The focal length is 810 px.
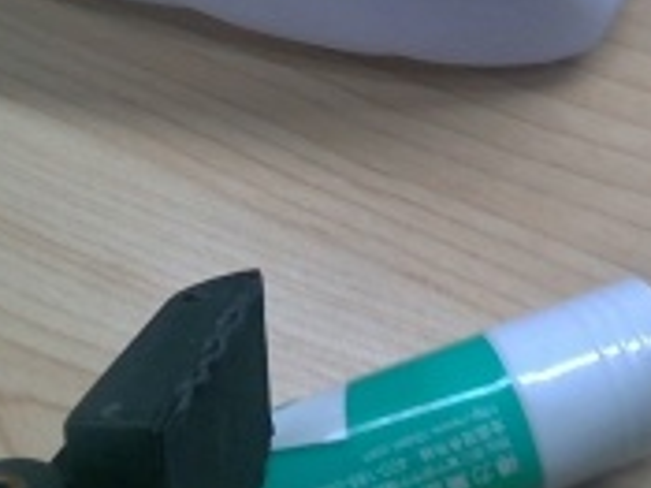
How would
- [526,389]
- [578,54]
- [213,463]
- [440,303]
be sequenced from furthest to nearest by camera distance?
[578,54] → [440,303] → [526,389] → [213,463]

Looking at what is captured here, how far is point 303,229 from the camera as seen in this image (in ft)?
0.528

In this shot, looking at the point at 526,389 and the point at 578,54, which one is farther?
the point at 578,54

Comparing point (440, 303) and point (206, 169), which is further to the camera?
point (206, 169)

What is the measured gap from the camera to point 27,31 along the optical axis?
0.692 feet

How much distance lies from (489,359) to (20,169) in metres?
0.116

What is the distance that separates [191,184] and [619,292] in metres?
0.093

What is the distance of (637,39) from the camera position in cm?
17.7

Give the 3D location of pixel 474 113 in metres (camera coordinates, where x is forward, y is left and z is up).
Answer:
(0.172, -0.032, 0.028)

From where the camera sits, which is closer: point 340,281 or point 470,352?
point 470,352

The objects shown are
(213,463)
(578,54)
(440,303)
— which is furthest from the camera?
(578,54)

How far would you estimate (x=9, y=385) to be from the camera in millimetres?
151

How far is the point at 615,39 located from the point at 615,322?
91mm

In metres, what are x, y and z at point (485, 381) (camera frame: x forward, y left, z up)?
(0.111, -0.023, -0.019)

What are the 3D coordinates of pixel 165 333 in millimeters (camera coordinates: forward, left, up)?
(85, 16, -9)

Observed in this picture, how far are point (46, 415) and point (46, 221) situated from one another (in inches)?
1.74

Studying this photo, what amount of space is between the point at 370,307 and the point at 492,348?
37mm

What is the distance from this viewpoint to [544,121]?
0.549 feet

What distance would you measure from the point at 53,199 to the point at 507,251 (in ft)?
0.309

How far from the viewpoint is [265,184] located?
17.0 cm

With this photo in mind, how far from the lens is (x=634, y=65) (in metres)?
0.173

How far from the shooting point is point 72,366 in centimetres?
15.1

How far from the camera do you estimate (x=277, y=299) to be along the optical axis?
0.500 ft
